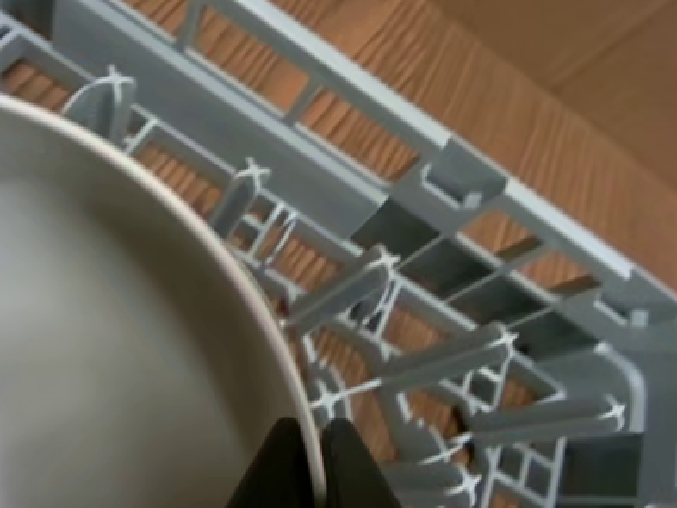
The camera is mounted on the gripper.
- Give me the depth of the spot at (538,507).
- 271 millimetres
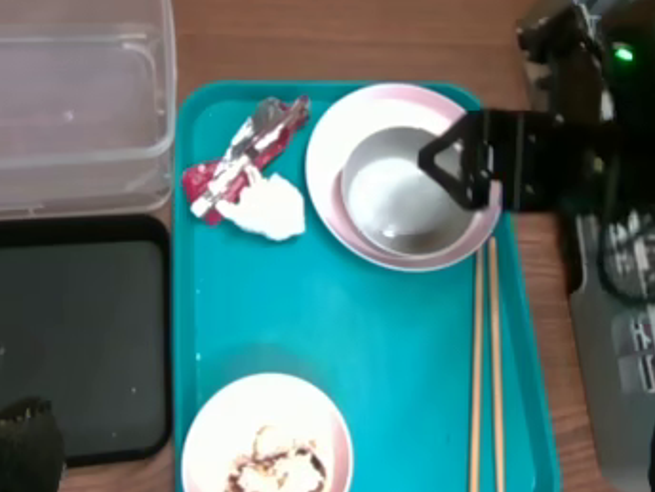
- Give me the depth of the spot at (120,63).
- 578 millimetres
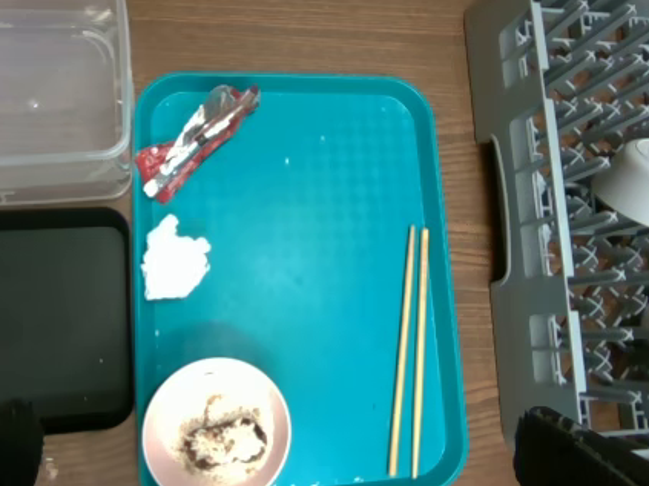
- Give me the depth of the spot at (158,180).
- 442 millimetres
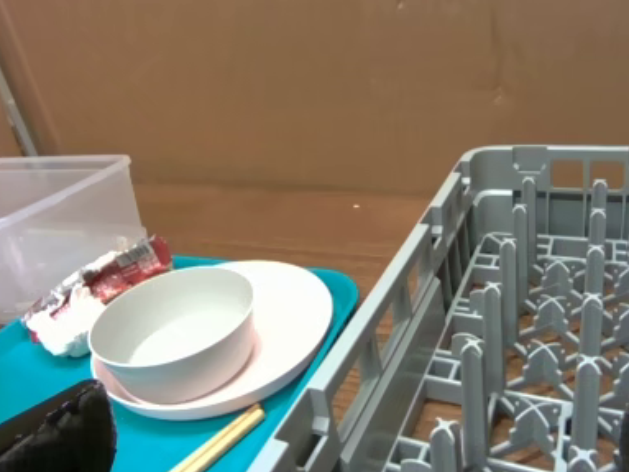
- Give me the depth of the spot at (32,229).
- 512 millimetres
